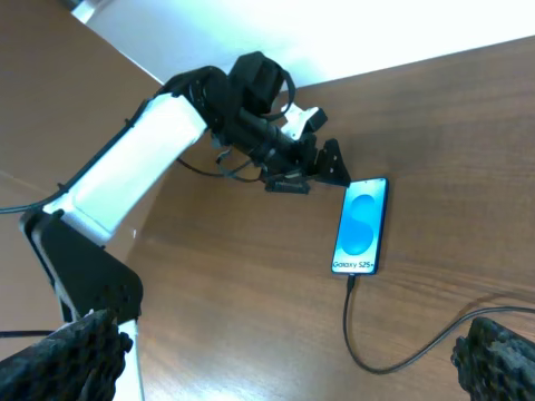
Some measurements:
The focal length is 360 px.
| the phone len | 155 mm |
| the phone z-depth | 542 mm |
